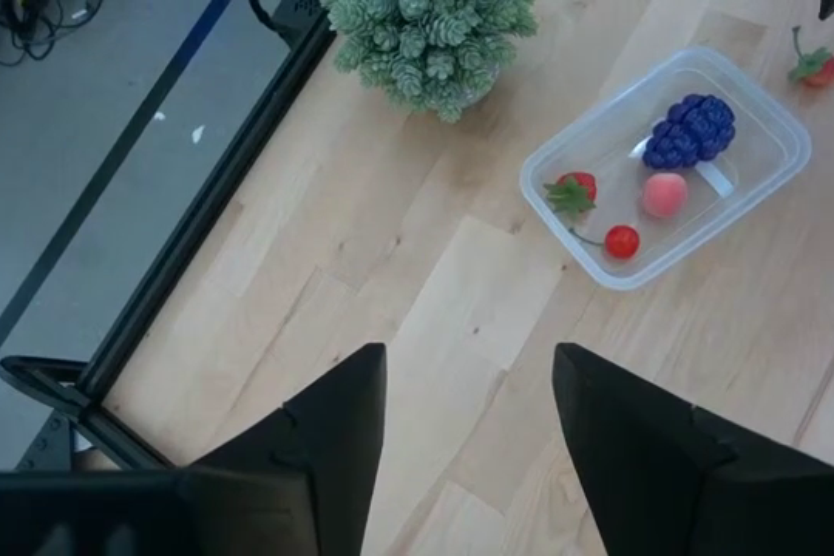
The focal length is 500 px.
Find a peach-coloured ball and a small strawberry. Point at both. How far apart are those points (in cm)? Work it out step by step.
Peach-coloured ball: at (666, 193), depth ≈ 36.2 cm
Small strawberry: at (570, 198), depth ≈ 37.8 cm
Offset across the image ≈ 6.6 cm
Depth offset = 37.8 - 36.2 = 1.6 cm
Straight-line distance = √(offset across the image² + depth offset²) = √(6.6² + 1.6²) = 6.8 cm
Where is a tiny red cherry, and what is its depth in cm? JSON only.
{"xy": [621, 241], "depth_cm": 36.9}
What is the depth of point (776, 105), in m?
0.336
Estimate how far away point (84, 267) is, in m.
1.534
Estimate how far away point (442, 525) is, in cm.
37.0
